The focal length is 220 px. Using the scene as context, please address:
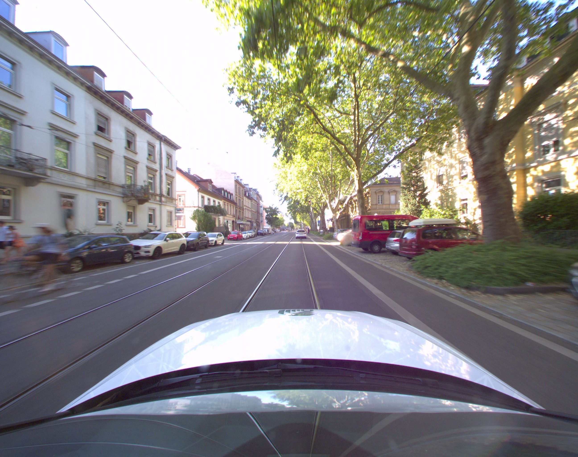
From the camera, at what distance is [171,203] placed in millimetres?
26420

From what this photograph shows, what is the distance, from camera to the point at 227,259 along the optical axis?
11.3 meters

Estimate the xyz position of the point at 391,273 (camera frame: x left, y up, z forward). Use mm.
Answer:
(-3576, -1653, 7863)

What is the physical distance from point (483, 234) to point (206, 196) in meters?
37.5

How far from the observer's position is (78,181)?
15208mm

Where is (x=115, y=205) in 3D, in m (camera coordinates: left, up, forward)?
(15.06, 1.81, 18.30)

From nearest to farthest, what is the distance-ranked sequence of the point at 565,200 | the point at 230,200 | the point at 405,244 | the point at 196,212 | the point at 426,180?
the point at 405,244, the point at 565,200, the point at 426,180, the point at 196,212, the point at 230,200

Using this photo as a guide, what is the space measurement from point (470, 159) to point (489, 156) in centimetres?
57

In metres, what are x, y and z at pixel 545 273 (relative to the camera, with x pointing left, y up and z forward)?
(-6.53, -1.17, 5.58)

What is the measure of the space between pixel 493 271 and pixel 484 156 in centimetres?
357

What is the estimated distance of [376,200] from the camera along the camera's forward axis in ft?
151

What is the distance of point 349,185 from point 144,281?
29.6m

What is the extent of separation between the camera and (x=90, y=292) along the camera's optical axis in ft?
18.9

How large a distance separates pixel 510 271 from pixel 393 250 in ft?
22.8

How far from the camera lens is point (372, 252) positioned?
13.9 metres

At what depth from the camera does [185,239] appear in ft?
54.5

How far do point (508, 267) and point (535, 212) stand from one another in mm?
10075

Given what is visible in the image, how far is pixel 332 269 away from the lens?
8240 millimetres

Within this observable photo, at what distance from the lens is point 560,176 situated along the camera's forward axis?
13.7 m

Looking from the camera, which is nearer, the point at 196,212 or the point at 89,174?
the point at 89,174

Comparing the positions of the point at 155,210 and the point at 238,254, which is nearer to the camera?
the point at 238,254

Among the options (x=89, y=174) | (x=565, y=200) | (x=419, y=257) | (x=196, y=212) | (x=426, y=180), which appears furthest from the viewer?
(x=196, y=212)

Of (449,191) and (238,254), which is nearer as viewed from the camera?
(238,254)
